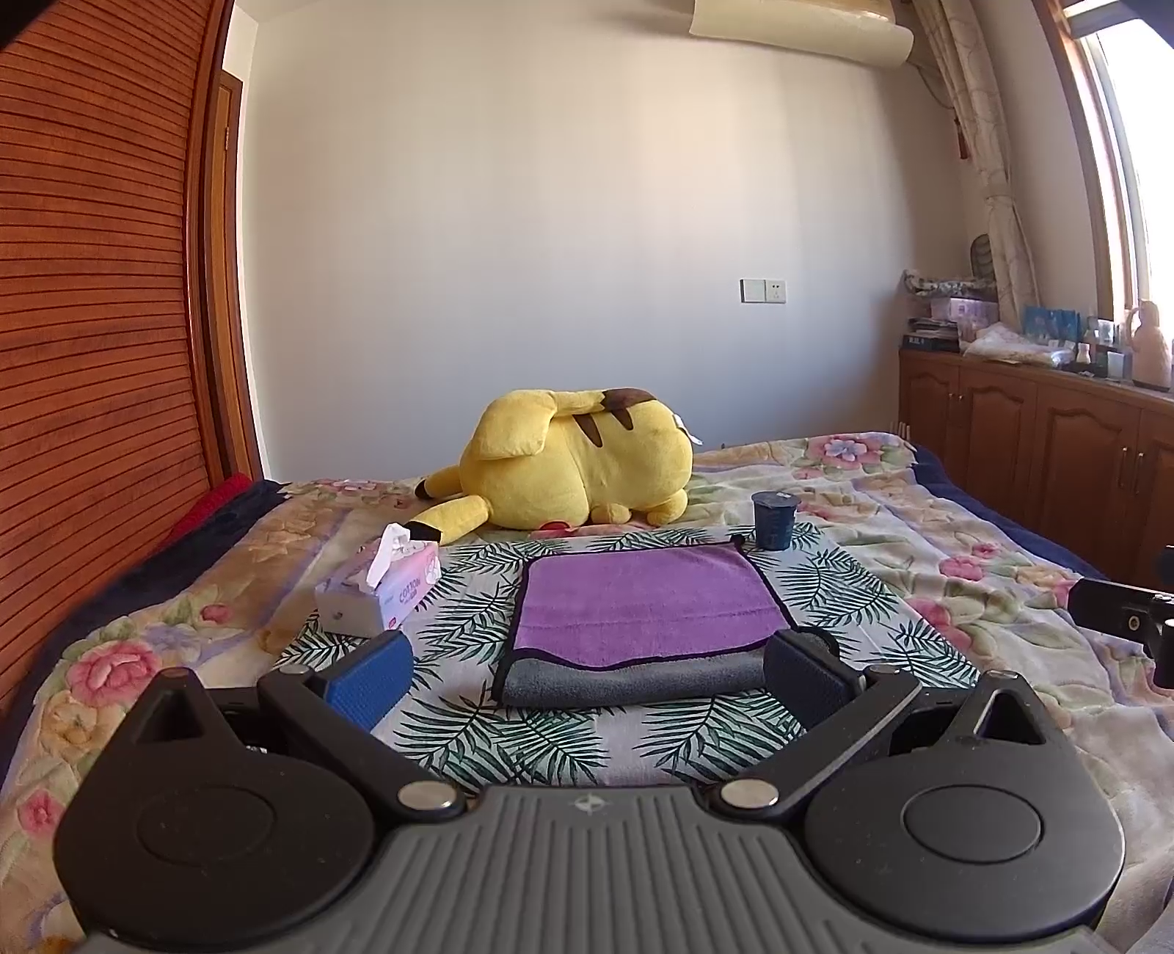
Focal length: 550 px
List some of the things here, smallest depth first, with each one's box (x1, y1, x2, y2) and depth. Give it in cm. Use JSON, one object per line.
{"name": "leaf print cloth", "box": [278, 521, 977, 791], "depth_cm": 40.4}
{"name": "tissue box", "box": [315, 539, 441, 638], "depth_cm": 51.8}
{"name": "purple towel", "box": [495, 542, 794, 707], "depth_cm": 53.2}
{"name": "dark blue cup", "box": [751, 491, 801, 550], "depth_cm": 67.7}
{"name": "yellow plush toy", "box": [408, 389, 693, 544], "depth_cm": 82.7}
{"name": "red cloth", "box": [160, 473, 254, 547], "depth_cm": 88.9}
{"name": "white plastic bag", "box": [964, 323, 1072, 368], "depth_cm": 128.7}

